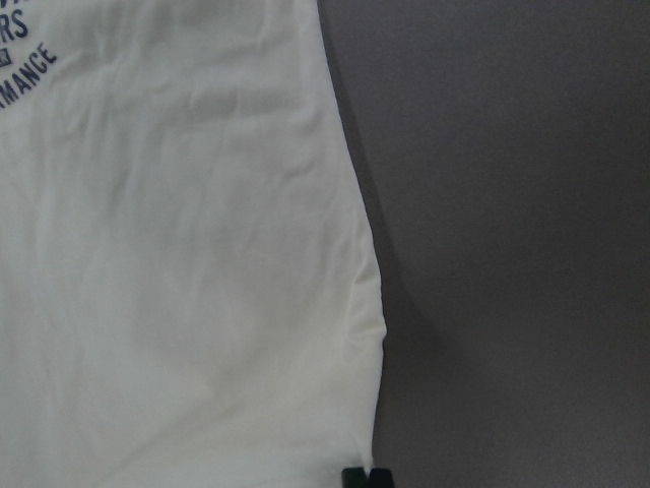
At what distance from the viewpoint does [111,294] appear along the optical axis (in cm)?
22.1

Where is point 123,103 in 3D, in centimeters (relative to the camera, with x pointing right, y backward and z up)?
(-9.3, -21.6, 6.4)

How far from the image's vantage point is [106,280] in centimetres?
22.2

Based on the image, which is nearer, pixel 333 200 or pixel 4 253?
pixel 333 200

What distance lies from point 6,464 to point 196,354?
0.394 ft

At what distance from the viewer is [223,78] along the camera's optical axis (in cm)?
20.8

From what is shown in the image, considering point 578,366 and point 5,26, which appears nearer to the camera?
point 578,366

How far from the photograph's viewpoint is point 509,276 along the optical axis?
0.645 feet

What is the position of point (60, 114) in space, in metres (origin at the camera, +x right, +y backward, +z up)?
(-0.126, -0.222, 0.061)

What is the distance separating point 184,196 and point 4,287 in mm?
103

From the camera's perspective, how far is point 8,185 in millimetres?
228

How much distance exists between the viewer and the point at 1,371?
0.764 ft

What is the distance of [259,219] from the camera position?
0.688ft

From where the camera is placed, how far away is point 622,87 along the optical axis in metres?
0.186

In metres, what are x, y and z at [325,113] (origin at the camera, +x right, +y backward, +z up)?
(0.000, -0.202, 0.056)

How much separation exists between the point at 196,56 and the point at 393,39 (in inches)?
3.43

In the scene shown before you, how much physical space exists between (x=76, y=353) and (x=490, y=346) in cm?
19.2

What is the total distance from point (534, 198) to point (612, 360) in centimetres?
7.3

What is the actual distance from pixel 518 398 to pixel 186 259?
0.516 ft

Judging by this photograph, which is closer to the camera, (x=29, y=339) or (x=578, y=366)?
(x=578, y=366)

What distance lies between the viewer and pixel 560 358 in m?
0.195
